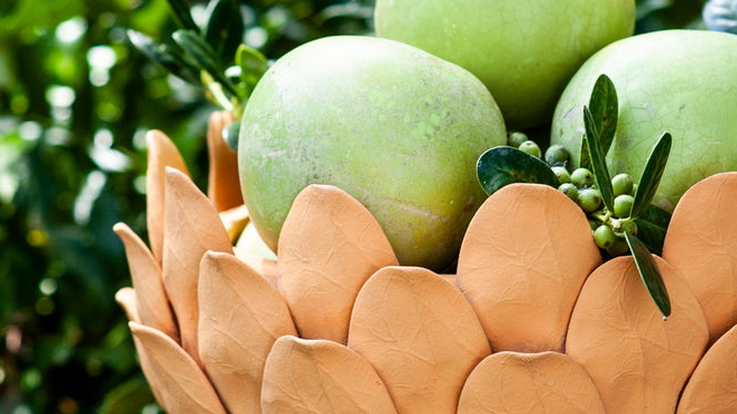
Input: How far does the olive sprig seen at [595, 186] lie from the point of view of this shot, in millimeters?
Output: 618 mm.
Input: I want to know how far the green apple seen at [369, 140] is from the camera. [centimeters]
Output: 62.3 cm.
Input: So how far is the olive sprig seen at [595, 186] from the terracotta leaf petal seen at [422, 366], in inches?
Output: 3.1 in.
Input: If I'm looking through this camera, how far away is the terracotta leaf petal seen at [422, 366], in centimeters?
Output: 60.1 cm.
